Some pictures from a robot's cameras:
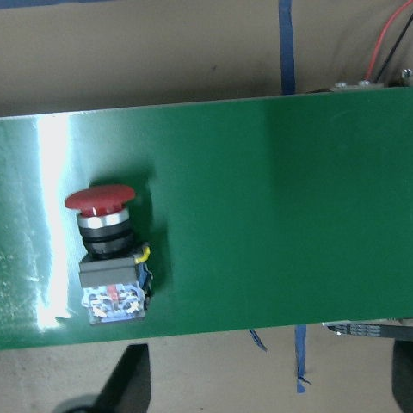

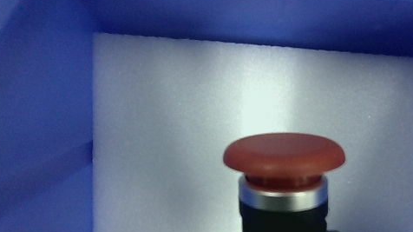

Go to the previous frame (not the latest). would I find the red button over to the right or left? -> Left.
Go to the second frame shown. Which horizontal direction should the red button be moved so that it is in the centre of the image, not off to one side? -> Left.
